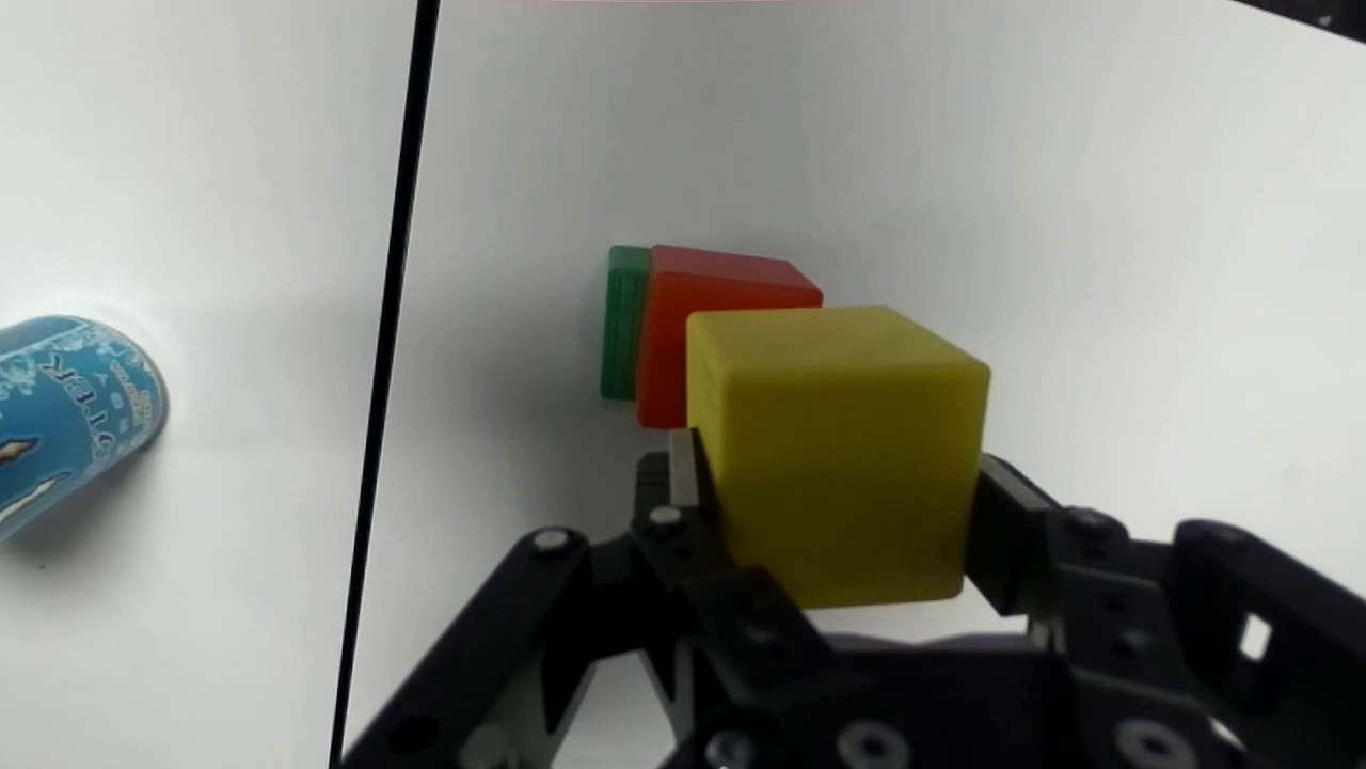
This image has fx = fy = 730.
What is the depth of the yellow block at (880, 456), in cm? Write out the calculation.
Physical size: about 5.2 cm
Edge pixels: (708, 460), (979, 454)
Apparent size = sqrt((979 - 708)^2 + (460 - 454)^2) = 271 px
Depth = focal length * physical size / apparent size = 730 * 5.2 / 271 = 14.0 cm
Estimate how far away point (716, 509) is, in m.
0.144
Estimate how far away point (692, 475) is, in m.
0.144
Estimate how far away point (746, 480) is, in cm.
13.9
